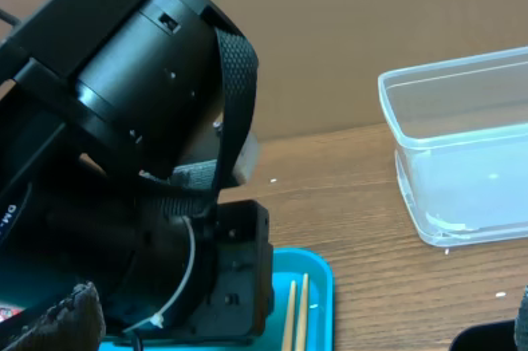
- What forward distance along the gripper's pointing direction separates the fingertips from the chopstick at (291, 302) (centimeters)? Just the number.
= 19.0
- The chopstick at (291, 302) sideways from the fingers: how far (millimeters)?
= 14 to the left
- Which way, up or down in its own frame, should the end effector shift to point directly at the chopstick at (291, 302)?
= down
